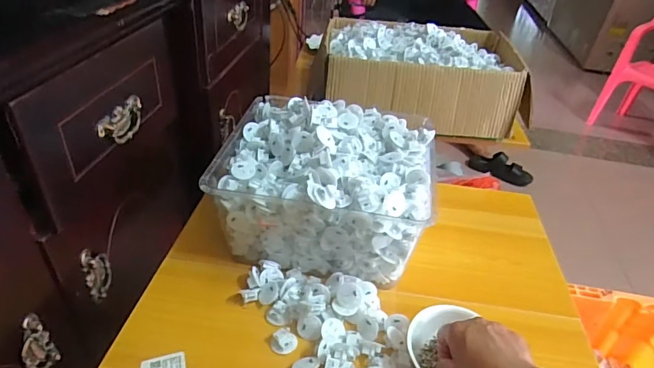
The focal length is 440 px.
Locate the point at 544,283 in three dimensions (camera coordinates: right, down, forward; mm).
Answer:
(325, 149, 660)

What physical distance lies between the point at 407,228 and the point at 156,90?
1.304 ft

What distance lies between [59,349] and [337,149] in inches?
17.47

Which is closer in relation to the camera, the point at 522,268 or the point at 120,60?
the point at 120,60

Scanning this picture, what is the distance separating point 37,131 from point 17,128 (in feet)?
0.073

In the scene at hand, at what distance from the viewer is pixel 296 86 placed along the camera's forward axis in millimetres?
1186

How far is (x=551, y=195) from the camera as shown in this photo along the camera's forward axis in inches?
71.60

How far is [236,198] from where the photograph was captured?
0.607 metres

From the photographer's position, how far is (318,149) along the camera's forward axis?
642 mm

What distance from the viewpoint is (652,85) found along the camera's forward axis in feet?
6.076

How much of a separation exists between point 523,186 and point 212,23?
1318mm

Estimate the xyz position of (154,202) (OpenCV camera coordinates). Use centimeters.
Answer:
(-27.9, 3.0, 71.5)

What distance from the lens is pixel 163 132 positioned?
68.6cm

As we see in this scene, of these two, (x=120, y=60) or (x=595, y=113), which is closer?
(x=120, y=60)

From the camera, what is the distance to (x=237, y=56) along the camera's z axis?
82.6 centimetres

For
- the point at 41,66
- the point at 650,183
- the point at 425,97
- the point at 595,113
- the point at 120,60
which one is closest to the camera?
the point at 41,66

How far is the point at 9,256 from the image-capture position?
0.441m

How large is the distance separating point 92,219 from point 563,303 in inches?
25.84

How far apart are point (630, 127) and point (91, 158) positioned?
90.36 inches

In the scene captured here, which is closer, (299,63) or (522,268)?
(522,268)

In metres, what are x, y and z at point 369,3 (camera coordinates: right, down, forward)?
(0.146, -0.624, 1.528)

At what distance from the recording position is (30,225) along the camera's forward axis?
1.558ft

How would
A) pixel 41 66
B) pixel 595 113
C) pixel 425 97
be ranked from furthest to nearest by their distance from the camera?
pixel 595 113 → pixel 425 97 → pixel 41 66
